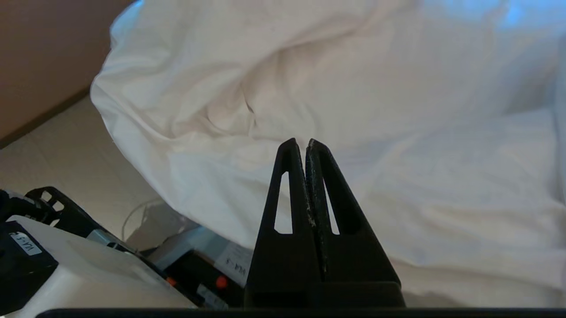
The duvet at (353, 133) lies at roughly 37 cm from the camera.
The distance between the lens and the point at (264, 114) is 42 cm.
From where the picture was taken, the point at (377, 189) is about 27 cm away.
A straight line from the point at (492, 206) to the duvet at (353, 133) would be 17 cm long.
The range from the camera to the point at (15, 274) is 21 cm.
